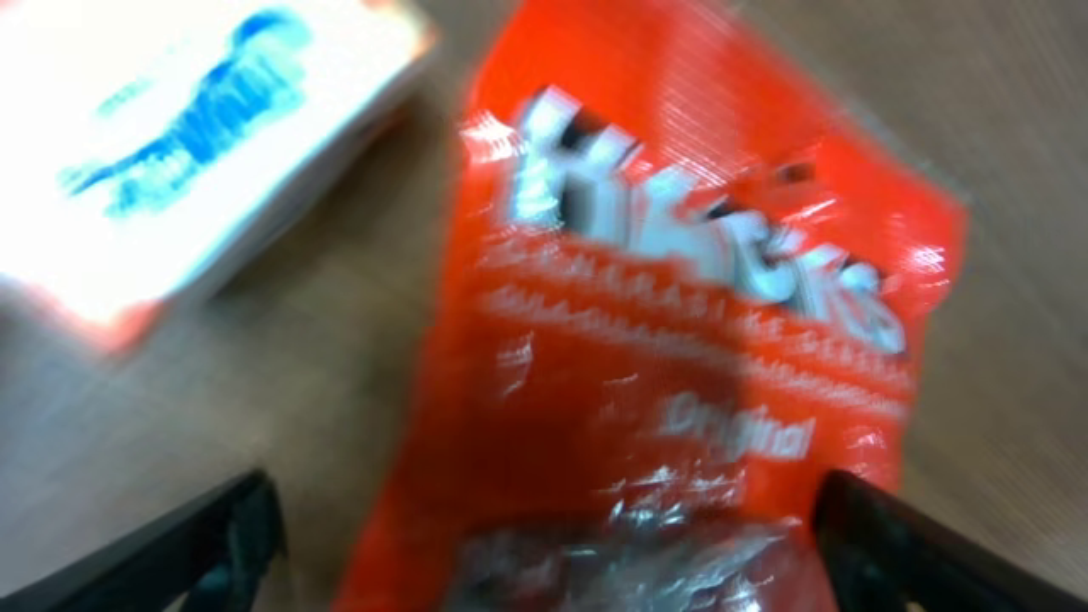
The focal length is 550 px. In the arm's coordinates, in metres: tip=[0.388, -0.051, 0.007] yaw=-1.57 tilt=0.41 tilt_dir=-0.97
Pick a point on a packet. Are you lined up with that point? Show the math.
Packet: at (704, 254)
Going straight down, the gripper lands at: (508, 451)
Offset right in the picture ≈ 0.023 m
Offset up in the picture ≈ 0.043 m
Picture right, in the arm's axes = (cos(yaw), sin(yaw)) = (cos(-1.57), sin(-1.57)) = (0.001, -1.000)
Picture up, in the arm's axes = (-sin(yaw), cos(yaw)) = (1.000, 0.001)
Move = offset right · picture right + offset up · picture up = 0.023 · (0.001, -1.000) + 0.043 · (1.000, 0.001) = (0.043, -0.023) m
New position = tip + move = (0.388, -0.051) + (0.043, -0.023) = (0.431, -0.074) m
Distance to move = √(0.043² + (-0.023)²) = 0.049 m
Lined up (within 0.02 m)? 0.049 ≥ 0.02, so no
